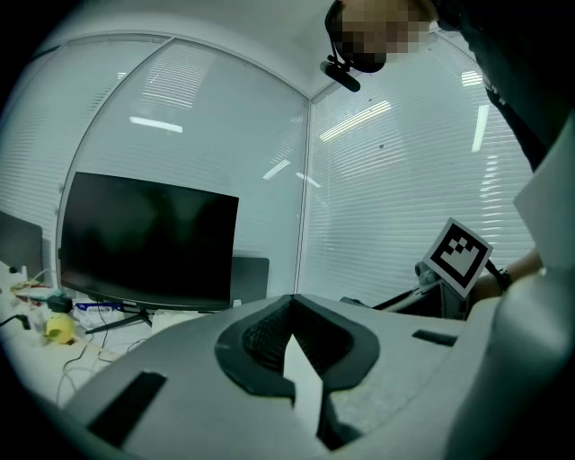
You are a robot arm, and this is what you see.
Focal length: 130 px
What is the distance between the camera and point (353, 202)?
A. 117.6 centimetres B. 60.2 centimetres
B.
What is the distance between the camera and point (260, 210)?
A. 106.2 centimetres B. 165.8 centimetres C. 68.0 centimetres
C.
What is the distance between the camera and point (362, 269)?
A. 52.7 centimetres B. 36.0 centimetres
A.
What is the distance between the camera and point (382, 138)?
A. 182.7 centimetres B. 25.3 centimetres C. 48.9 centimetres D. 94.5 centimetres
C.
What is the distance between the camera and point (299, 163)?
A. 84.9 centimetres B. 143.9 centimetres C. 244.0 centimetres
A.
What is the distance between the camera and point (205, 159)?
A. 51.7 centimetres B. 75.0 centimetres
A.
